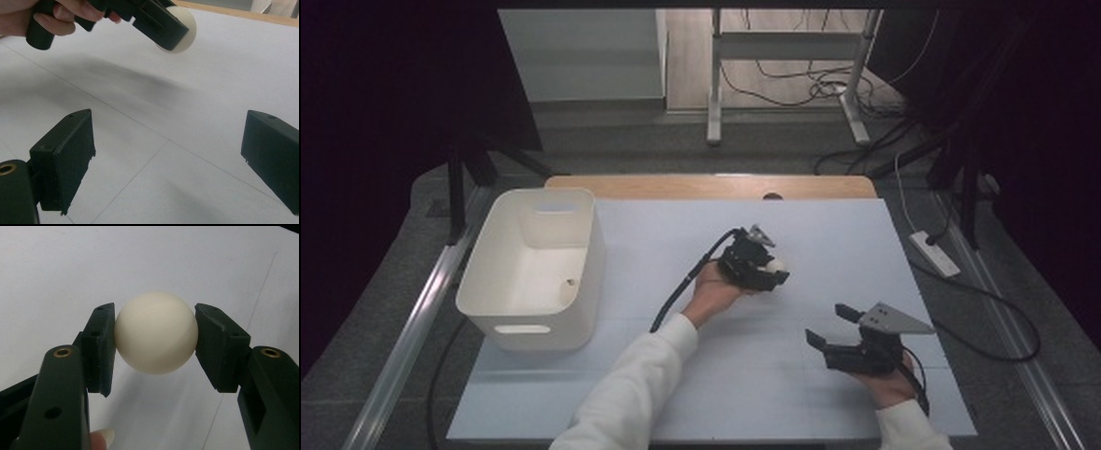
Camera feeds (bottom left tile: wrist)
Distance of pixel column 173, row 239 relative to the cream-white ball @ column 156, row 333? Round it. 7 inches
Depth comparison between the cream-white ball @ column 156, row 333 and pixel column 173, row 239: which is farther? Pixel column 173, row 239
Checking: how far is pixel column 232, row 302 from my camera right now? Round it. 8 inches
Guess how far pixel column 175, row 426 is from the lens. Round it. 6 inches
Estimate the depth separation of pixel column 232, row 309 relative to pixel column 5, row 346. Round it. 2 inches
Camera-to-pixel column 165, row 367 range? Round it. 4 inches
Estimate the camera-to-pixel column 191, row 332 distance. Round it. 4 inches
